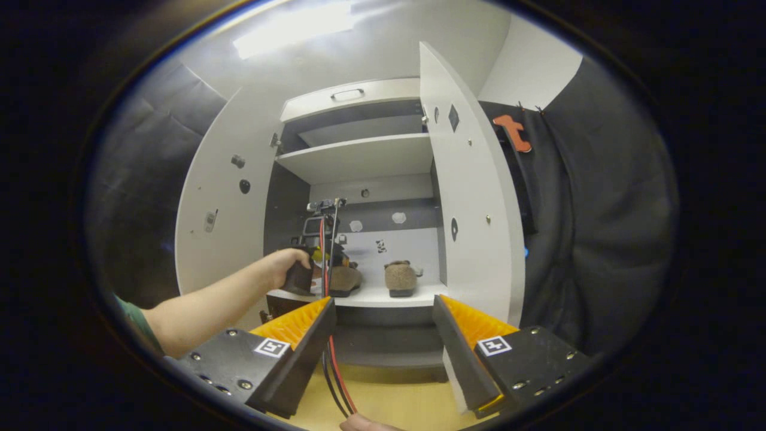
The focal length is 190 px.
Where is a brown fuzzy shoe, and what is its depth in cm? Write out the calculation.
Pixel: (400, 273)
Edges: (385, 279), (416, 278)
Size in pixels = √((416 - 385)² + (279 - 278)²) = 31 px
Physical size ≈ 7.1 cm
Distance from the camera = focal length · physical size / size in pixels = 190 · 7.1 / 31 = 43.5 cm
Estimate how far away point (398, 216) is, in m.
0.678
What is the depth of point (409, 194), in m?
0.688
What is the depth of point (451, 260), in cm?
32.3
